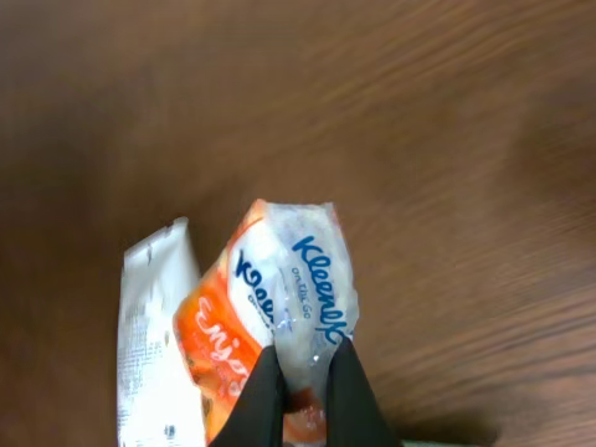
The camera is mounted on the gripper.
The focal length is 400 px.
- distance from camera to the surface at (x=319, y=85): 0.237m
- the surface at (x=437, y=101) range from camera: 0.217m
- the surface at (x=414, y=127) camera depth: 0.219m
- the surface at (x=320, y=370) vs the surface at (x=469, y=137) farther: the surface at (x=469, y=137)
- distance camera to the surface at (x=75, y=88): 0.288m
